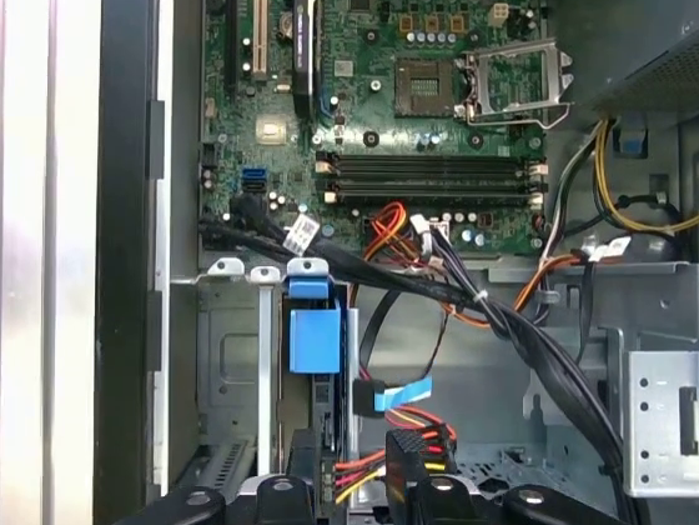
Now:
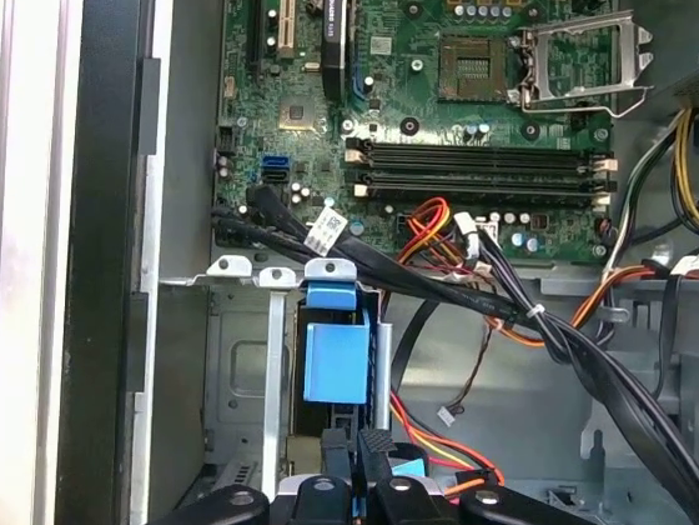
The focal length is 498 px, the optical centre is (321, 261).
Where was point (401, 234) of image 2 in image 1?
[366, 234]
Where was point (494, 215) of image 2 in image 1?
[446, 215]
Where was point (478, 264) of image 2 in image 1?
[432, 258]
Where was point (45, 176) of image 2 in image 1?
[41, 191]
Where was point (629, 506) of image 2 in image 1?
[566, 459]
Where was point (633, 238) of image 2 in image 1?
[565, 231]
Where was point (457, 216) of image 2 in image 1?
[413, 218]
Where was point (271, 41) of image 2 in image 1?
[246, 67]
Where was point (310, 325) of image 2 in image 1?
[292, 311]
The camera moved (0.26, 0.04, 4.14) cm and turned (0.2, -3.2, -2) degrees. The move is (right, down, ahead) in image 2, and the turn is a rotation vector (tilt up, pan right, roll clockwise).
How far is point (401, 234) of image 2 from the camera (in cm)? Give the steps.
In image 1: (366, 234)
Lens distortion: small
Without the rotation = (366, 234) rotated by (-0.2, 3.2, 2) degrees = (395, 238)
Parallax in x = 395 - 401 = -6 px, too small to triangulate
Depth ≈ 30.1 cm
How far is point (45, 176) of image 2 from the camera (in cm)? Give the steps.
In image 1: (41, 191)
Lens distortion: small
Without the rotation = (41, 191) rotated by (-0.2, 3.2, 2) degrees = (79, 186)
Parallax in x = 79 - 45 = 34 px
Pixels from centre = 79 - 321 = -242 px
Depth = (focal length × move right - pixels from centre × move ahead) / parallax = (498 × 0.26 - (-242) × 4.14) / 34 = (129.48 - (-1001.88)) / 34 = 1131.36 / 34 = 33.3 cm
